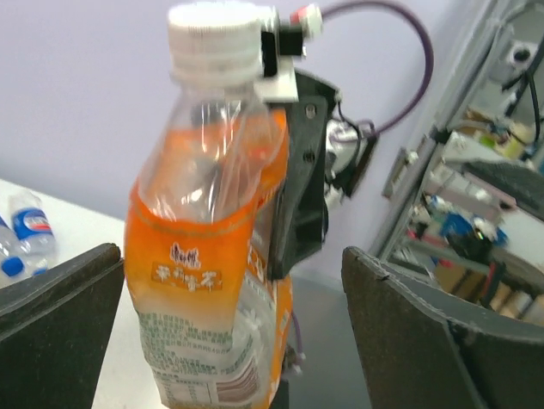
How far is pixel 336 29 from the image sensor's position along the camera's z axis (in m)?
0.758

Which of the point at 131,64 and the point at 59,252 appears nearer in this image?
the point at 59,252

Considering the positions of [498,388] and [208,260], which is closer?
[498,388]

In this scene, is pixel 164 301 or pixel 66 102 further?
pixel 66 102

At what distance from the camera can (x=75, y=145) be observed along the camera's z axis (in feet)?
2.696

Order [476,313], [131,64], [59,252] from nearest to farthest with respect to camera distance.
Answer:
1. [476,313]
2. [59,252]
3. [131,64]

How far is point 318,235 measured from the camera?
24.9 centimetres

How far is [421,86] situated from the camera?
2.606ft

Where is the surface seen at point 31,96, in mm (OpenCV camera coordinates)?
(-536, -240, 784)

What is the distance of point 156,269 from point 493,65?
738mm

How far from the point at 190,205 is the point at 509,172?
2.160ft

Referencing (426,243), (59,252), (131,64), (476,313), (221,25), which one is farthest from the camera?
(426,243)

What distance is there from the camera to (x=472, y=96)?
0.693 metres

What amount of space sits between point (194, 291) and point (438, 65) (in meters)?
0.819

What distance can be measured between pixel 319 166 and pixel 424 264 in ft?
3.428

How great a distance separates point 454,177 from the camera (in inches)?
29.48

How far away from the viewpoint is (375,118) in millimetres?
825

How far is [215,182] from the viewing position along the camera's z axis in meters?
0.120

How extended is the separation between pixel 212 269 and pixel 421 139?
30.49 inches

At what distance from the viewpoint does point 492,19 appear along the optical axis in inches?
26.17

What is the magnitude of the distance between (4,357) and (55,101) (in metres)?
0.869

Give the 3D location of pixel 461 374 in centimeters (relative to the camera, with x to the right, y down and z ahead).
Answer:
(3.4, 3.0, 6.9)

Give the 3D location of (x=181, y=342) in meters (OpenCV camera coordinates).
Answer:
(-0.034, 0.051, 0.135)
